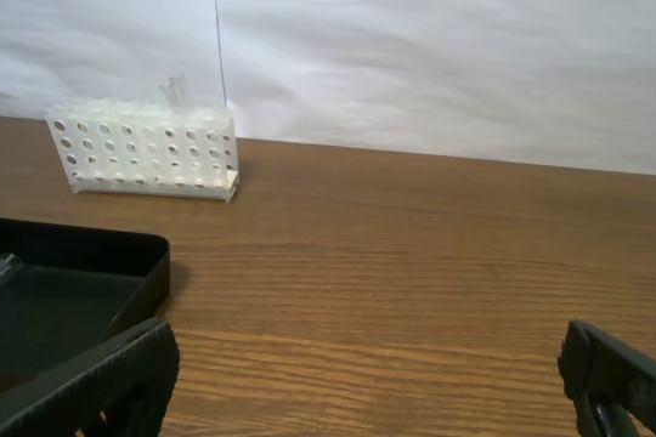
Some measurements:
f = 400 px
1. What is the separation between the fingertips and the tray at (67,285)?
Approx. 13 inches
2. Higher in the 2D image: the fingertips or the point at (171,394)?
The fingertips
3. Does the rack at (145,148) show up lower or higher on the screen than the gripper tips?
Higher
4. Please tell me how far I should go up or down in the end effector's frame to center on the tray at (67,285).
5 inches down
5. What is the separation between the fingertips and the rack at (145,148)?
Approx. 17 inches
